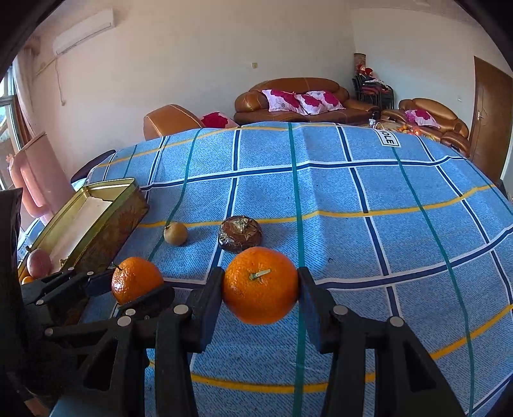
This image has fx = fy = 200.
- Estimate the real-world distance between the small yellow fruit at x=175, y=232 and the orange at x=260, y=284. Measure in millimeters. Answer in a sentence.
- The real-world distance between the small yellow fruit at x=175, y=232 and the orange at x=260, y=284 is approximately 132 millimeters.
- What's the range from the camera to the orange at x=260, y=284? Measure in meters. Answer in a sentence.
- From the viewpoint of this photo, the orange at x=260, y=284 is 0.094 meters away.
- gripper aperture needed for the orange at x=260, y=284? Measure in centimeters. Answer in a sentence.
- The breadth of the orange at x=260, y=284 is about 4.0 centimeters.
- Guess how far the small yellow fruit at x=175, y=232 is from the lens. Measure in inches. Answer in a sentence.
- Seen from the camera, the small yellow fruit at x=175, y=232 lies at a depth of 7.5 inches.
